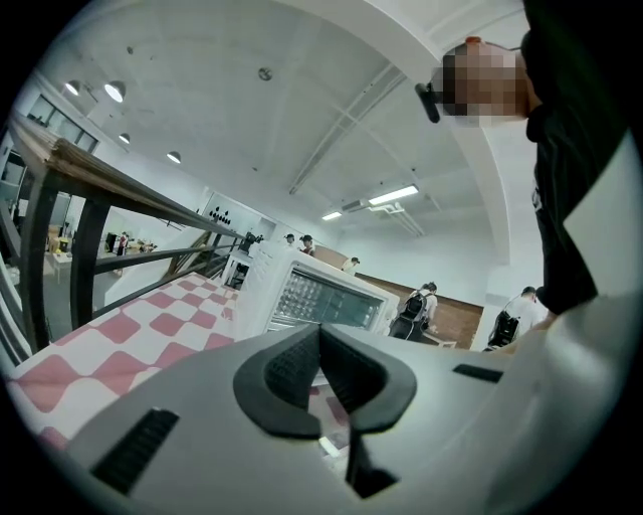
Need depth of pixel (381, 183) from the camera. [m] A rough figure will do.
=> ~3.3 m
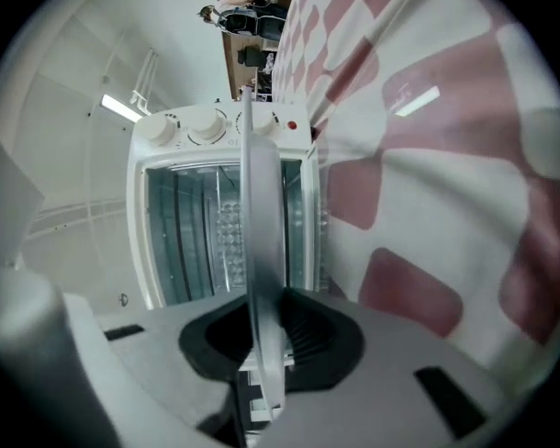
Need depth of pixel (232, 95) from the camera. [m] A rough figure will do.
=> ~3.0 m
